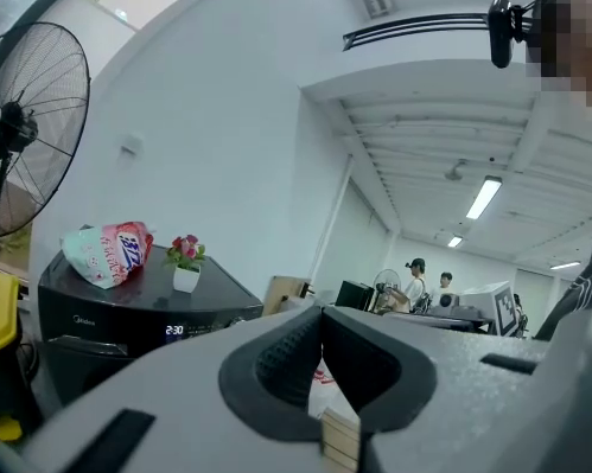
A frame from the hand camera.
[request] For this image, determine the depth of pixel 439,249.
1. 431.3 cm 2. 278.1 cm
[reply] 1
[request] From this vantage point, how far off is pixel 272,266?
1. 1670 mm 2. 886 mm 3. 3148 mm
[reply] 1
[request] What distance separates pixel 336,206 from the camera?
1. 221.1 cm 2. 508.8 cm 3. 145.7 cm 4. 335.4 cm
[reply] 1
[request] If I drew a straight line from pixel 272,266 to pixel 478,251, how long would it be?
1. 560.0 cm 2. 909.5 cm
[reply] 1
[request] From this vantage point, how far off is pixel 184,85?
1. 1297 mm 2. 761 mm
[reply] 2
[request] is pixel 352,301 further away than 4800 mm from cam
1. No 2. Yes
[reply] 1
